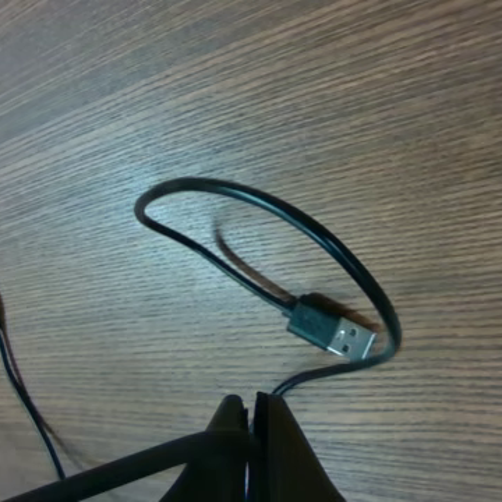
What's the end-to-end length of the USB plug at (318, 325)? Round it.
Roughly 3 cm
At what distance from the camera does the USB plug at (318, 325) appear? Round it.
Roughly 16 cm
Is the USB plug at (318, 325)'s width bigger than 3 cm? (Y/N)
N
